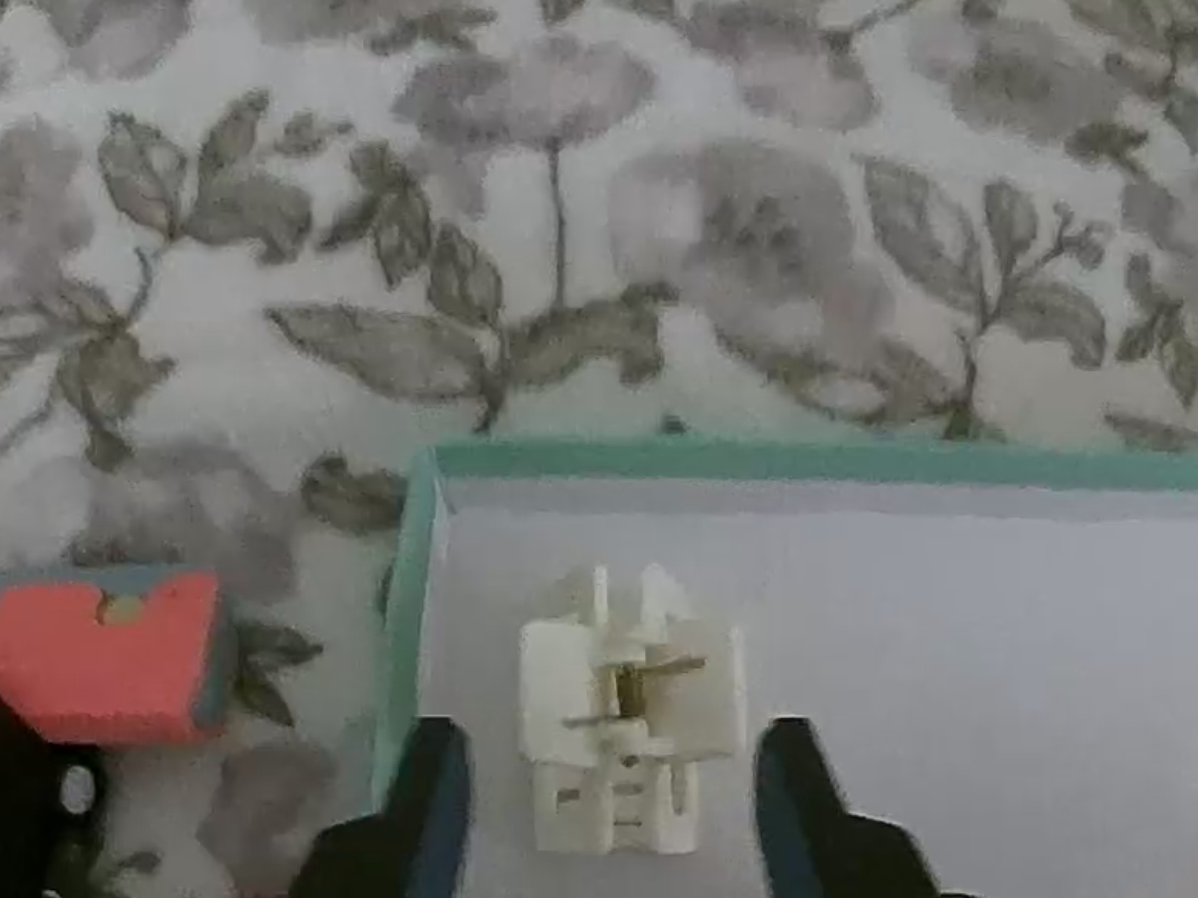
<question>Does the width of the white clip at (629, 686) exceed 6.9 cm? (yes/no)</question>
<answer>No</answer>
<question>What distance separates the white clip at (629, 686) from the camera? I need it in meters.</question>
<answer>The white clip at (629, 686) has a depth from the camera of 0.150 m.</answer>
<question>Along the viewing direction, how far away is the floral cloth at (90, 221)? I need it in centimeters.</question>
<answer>Seen from the camera, the floral cloth at (90, 221) lies at a depth of 22.7 cm.</answer>
